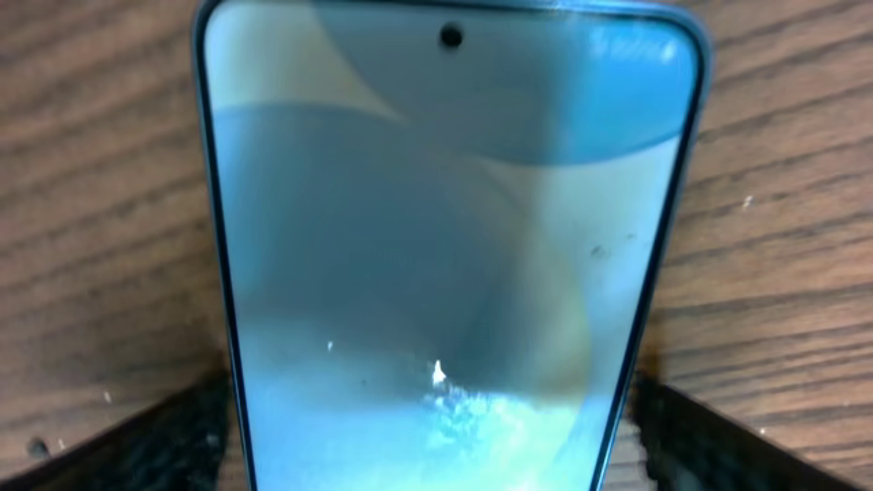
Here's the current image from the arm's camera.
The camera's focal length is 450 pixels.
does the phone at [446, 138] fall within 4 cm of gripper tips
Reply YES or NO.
NO

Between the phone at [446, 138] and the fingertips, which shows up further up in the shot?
the phone at [446, 138]

